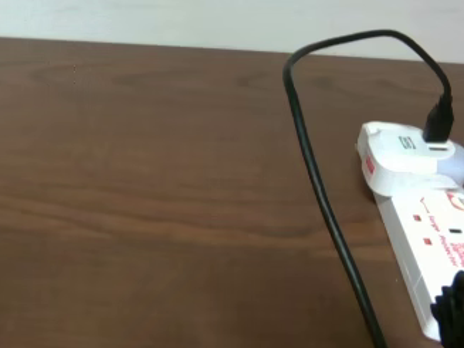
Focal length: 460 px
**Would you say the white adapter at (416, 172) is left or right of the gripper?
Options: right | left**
right

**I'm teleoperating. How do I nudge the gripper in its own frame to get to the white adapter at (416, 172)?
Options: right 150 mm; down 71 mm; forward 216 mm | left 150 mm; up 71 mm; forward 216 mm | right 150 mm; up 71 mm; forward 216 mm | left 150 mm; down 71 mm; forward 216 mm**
right 150 mm; down 71 mm; forward 216 mm

